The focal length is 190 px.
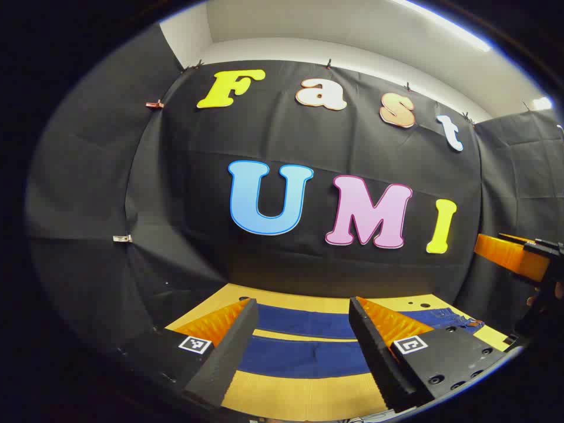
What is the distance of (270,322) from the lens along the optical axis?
54.1cm

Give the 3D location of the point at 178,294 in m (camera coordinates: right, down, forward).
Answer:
(-0.497, 0.429, 0.709)

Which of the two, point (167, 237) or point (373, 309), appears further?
point (167, 237)

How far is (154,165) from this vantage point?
718mm

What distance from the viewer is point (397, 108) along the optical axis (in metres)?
0.611

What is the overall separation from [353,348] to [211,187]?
31.93 inches

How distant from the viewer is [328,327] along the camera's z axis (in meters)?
0.517

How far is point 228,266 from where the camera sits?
2.524 feet

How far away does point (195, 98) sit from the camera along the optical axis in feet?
2.314

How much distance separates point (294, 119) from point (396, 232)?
0.655 metres

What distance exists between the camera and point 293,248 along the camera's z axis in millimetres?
708

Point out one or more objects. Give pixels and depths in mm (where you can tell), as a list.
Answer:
- flat jeans (305, 356): 358 mm
- ceiling strip lamp (469, 37)
- table (304, 399)
- black cloth wall (304, 146): 655 mm

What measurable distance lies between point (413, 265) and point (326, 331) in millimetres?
510

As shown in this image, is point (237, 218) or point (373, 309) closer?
point (373, 309)

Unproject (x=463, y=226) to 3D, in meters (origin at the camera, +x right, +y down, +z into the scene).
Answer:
(0.873, 0.079, 0.592)

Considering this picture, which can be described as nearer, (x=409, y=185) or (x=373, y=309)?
(x=373, y=309)

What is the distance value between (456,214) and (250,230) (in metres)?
0.937

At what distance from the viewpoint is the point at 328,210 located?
0.675 meters
